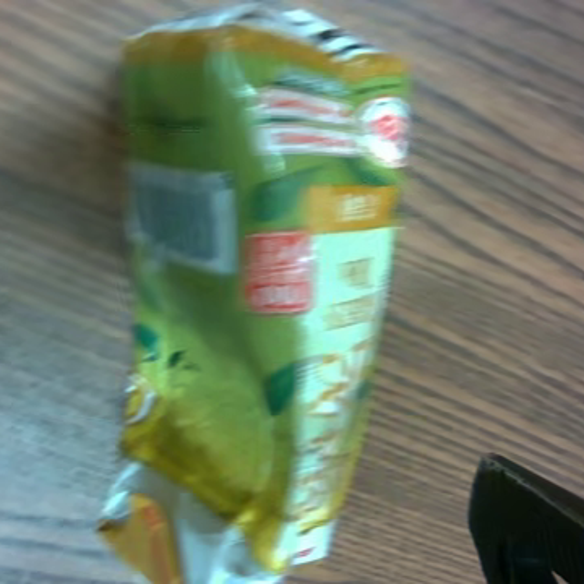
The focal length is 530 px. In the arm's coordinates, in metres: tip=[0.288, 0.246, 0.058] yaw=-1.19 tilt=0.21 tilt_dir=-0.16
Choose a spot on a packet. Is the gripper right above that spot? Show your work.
Packet: at (268, 111)
Where the gripper would land: (203, 422)
Gap right in the image ≈ 0.011 m
Gap up in the image ≈ 0.065 m
Image right, in the arm's axes = (cos(yaw), sin(yaw)) = (cos(-1.19), sin(-1.19)) = (0.372, -0.928)
Image up, in the arm's axes = (-sin(yaw), cos(yaw)) = (0.928, 0.372)
Move = gap right × image right + gap up × image up = 0.011 × (0.372, -0.928) + 0.065 × (0.928, 0.372) = (0.064, 0.014) m
New position = tip + move = (0.288, 0.246) + (0.064, 0.014) = (0.352, 0.260) m
Distance to move = √(0.064² + 0.014²) = 0.066 m
Lined up (within 0.02 m)? 0.066 ≥ 0.02, so no
